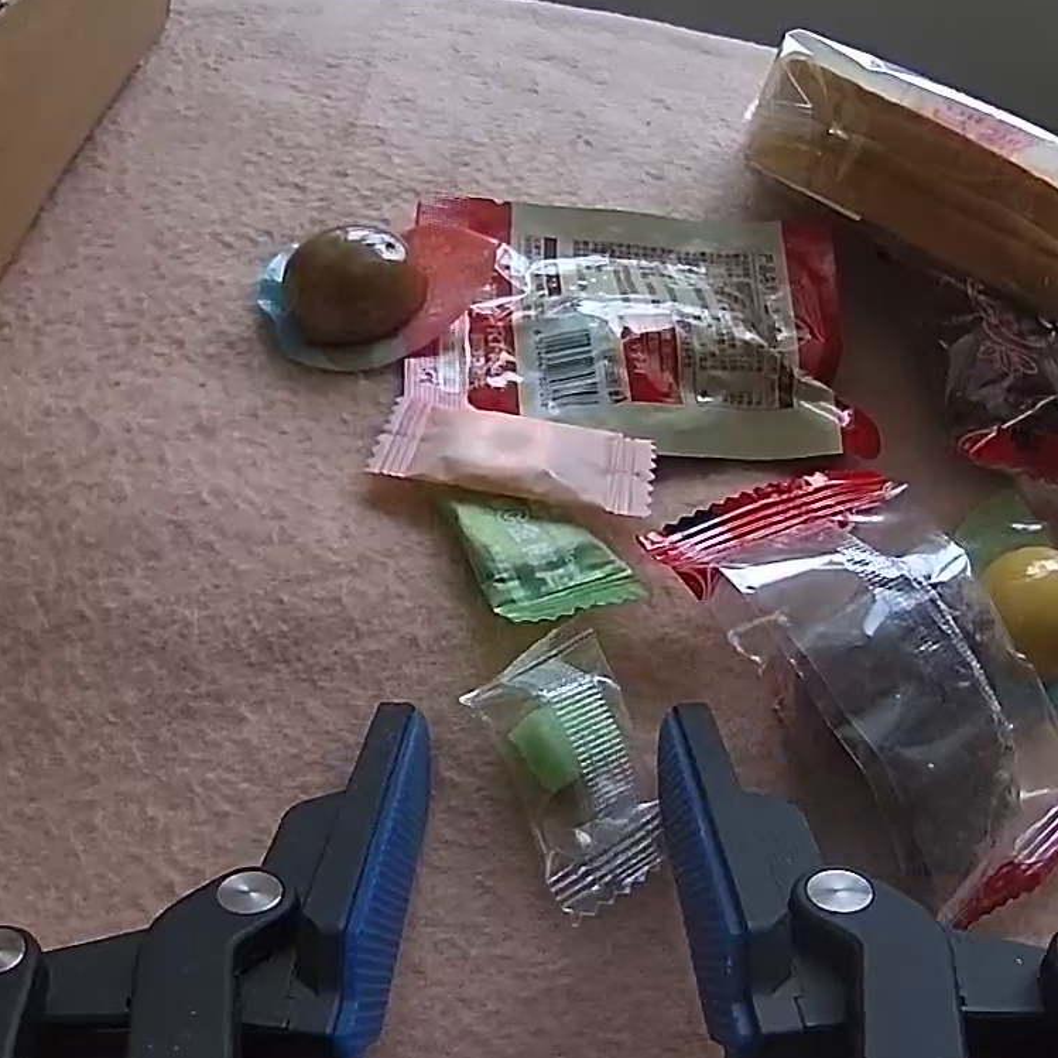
Question: Estimate how far from the lens the brown ball at (352, 281) is. [cm] Leave out the unit.
Answer: 16.6

Question: Confirm or deny: the brown ball at (352, 281) is wider than 1 centimetre. Write 1 for yes and 0 for no.
Answer: 1

Question: Which of the yellow candy at (1036, 588) and the red-and-white packet at (698, 339) is at the front, depth-wise?
Answer: yellow candy

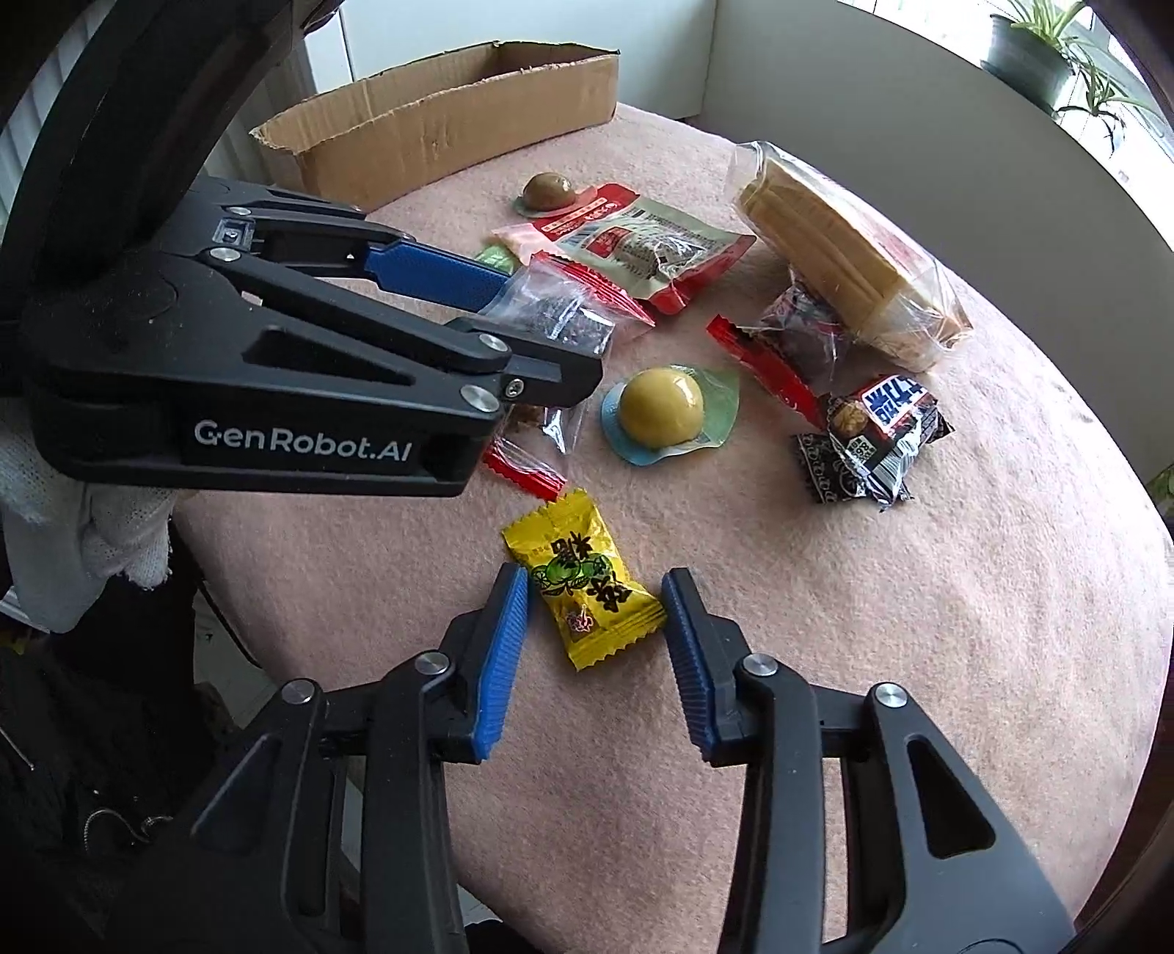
Question: Estimate how far from the lens the yellow candy packet is. [cm] Leave out the unit.
Answer: 12.5

Question: Confirm or deny: the yellow candy packet is wider than 1 centimetre. Write 1 for yes and 0 for no.
Answer: 1

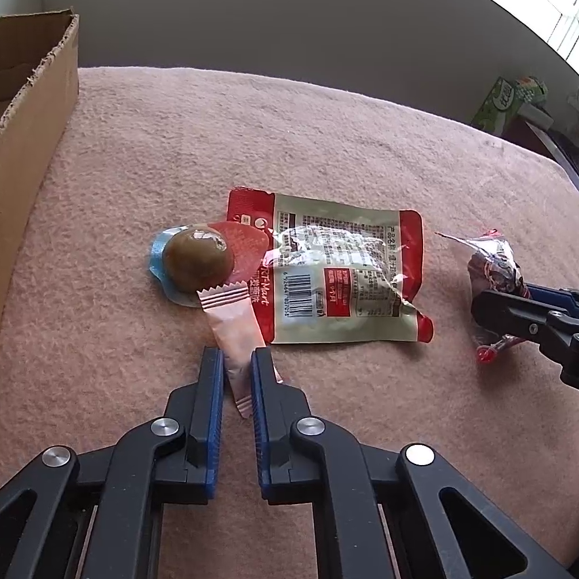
Question: Estimate how far from the lens the cardboard box at (2, 57) is. [cm] Leave out the unit.
Answer: 17.1

Question: Confirm or deny: the brown ball snack is wider than 1 centimetre. Write 1 for yes and 0 for no.
Answer: 1

